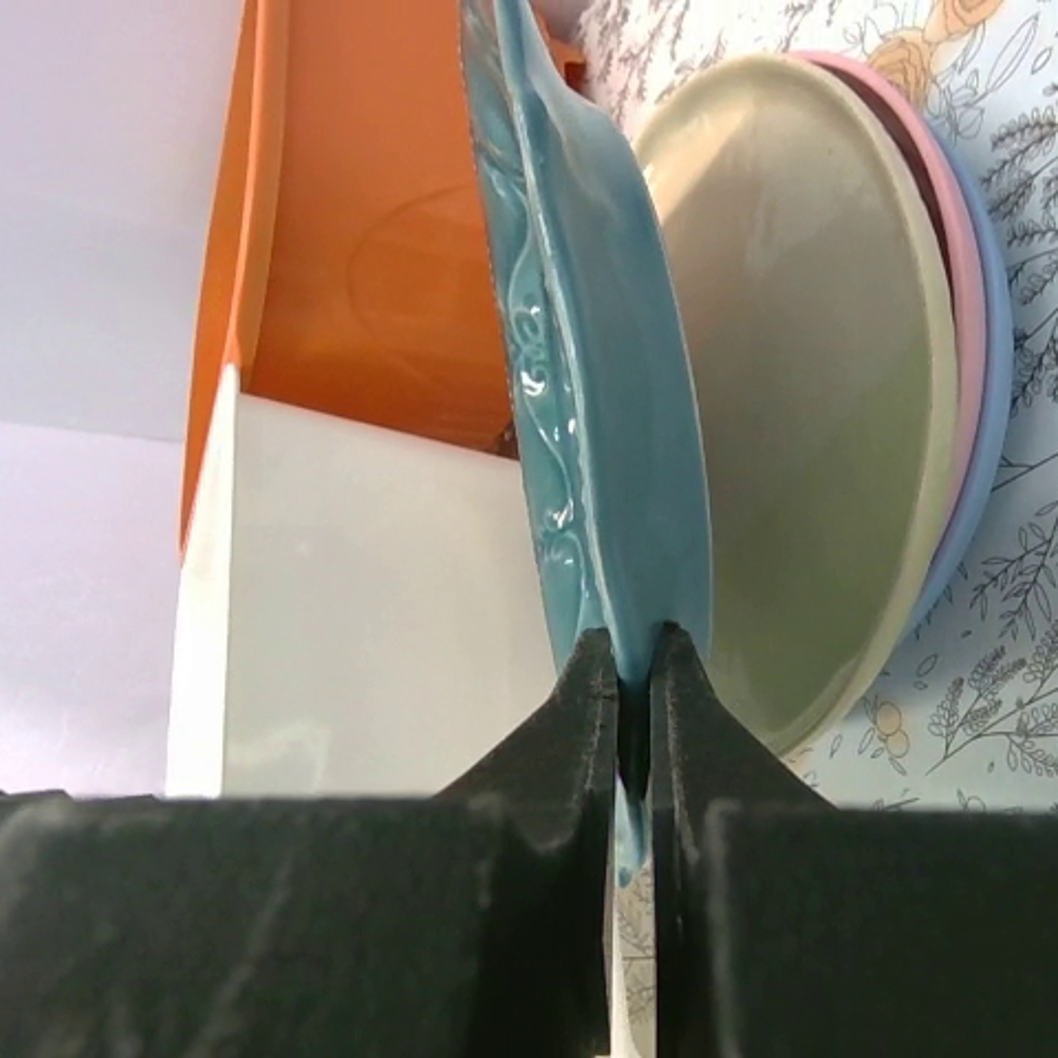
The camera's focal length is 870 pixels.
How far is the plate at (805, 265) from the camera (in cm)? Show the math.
Actual size ≈ 16.4 cm
Edge pixels: (769, 55), (858, 693)
Apparent size = √((858 - 769)² + (693 - 55)²) = 644 px
Distance from the camera = focal length × actual size / apparent size = 870 × 16.4 / 644 = 22.2 cm
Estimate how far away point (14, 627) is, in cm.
86.0
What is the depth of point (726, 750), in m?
0.091
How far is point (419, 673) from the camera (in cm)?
32.4
